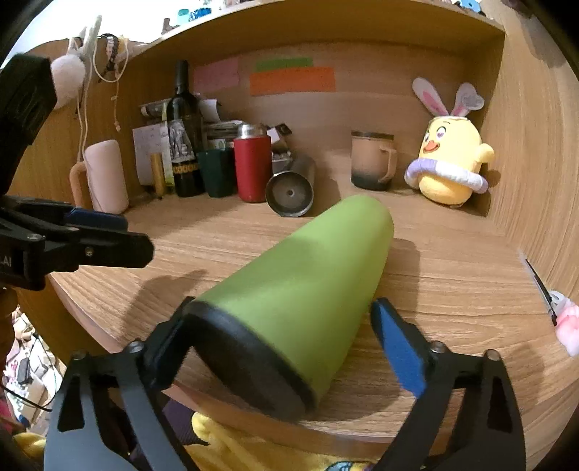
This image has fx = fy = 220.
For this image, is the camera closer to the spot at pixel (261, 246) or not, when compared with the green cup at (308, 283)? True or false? false
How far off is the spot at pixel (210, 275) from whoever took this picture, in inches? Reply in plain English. About 7.4 inches.
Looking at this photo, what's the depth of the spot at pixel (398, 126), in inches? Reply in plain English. Roughly 16.1 inches from the viewpoint.
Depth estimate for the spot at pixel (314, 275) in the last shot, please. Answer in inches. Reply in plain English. Roughly 3.4 inches from the viewpoint.
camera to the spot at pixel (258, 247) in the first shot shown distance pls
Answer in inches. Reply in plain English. That's 9.1 inches.
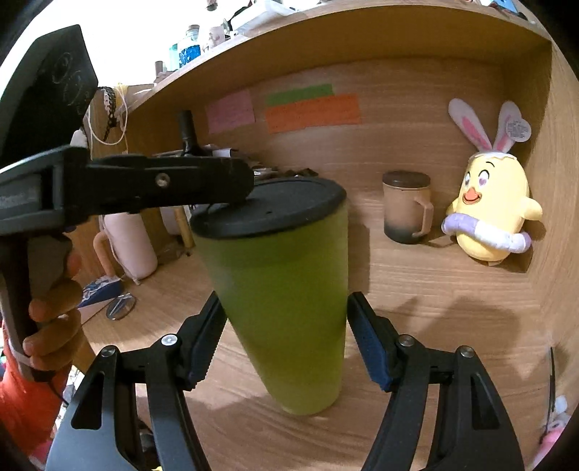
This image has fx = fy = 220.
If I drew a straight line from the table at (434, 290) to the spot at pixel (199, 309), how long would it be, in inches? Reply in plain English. Looks like 13.3 inches.
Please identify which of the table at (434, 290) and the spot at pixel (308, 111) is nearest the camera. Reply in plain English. The table at (434, 290), I think.
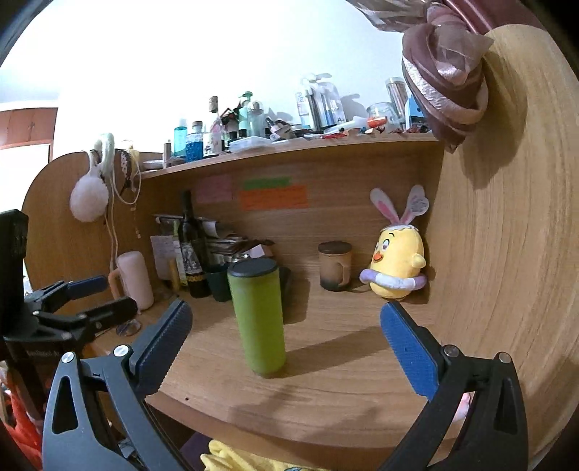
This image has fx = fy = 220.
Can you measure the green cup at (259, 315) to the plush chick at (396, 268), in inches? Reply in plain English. Looks like 12.8 inches.
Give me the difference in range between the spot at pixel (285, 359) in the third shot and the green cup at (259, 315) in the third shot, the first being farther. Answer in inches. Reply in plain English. Roughly 1.8 inches.
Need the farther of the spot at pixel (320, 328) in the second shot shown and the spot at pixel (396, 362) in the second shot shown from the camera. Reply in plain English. My answer is the spot at pixel (320, 328) in the second shot shown.
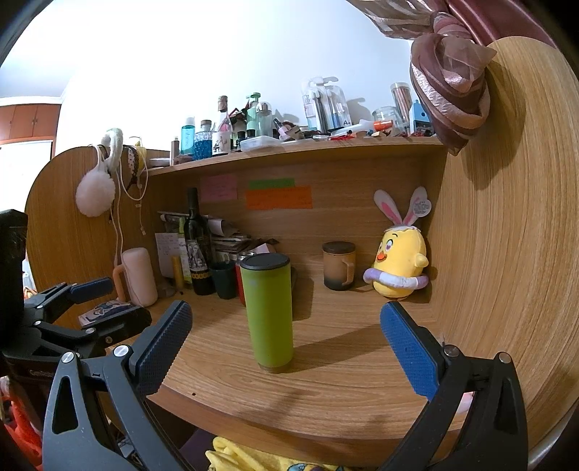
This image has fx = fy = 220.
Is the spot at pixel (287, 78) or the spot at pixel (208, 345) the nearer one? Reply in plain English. It's the spot at pixel (208, 345).
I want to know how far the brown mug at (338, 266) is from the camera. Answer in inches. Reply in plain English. About 22.0 inches from the camera.
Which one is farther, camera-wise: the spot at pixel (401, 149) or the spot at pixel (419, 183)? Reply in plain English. The spot at pixel (419, 183) sits farther back.
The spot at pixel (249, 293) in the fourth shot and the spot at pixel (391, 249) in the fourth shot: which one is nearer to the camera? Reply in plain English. the spot at pixel (249, 293) in the fourth shot
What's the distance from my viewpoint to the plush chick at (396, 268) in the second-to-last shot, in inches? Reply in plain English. Roughly 17.2 inches from the viewpoint.
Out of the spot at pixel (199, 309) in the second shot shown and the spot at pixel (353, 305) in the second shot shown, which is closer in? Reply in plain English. The spot at pixel (353, 305) in the second shot shown is closest.
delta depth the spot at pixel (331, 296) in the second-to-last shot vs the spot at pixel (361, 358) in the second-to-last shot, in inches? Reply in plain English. By about 9.0 inches.
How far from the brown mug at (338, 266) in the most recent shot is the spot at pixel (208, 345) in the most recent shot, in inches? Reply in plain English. It's about 14.3 inches.
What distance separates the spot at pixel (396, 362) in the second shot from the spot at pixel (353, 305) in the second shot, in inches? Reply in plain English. 1.6 inches or so.
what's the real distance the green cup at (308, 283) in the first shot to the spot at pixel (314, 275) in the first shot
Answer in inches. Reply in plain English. approx 0.2 inches
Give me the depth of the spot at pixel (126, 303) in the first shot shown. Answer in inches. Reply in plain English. I'd estimate 5.9 inches.
